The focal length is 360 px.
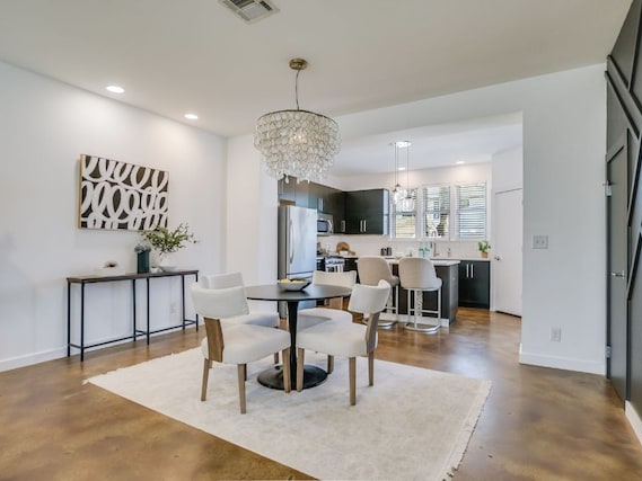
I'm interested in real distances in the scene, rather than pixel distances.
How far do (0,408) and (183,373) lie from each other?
117 cm

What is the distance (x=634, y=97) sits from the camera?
2318 mm

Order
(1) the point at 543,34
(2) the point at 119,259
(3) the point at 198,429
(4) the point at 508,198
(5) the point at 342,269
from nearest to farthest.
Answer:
(3) the point at 198,429 → (1) the point at 543,34 → (2) the point at 119,259 → (4) the point at 508,198 → (5) the point at 342,269

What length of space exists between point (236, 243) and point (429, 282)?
2.76 m

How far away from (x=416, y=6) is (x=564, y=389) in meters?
3.01

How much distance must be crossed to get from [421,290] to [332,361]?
2016 millimetres

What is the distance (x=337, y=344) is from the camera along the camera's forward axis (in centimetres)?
259

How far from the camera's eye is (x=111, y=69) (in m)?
3.27

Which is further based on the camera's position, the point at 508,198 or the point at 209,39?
the point at 508,198

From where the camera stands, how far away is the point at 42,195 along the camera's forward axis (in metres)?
3.44

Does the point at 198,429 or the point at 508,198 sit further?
the point at 508,198

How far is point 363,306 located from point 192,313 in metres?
3.18

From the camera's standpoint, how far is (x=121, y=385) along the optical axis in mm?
2833

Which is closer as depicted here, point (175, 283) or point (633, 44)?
point (633, 44)

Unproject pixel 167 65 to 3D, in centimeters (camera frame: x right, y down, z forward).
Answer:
(-135, -154, 320)

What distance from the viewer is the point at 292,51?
9.66 feet

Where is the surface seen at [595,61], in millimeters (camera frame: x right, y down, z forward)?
(2358, -1543, 3097)

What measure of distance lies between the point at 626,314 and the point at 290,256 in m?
3.87

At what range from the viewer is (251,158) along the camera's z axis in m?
5.22

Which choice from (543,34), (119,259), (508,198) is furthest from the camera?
(508,198)

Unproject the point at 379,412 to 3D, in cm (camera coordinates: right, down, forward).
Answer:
(39, 114, 238)

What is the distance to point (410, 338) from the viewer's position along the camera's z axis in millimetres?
4336

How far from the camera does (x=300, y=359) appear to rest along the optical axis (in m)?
2.72
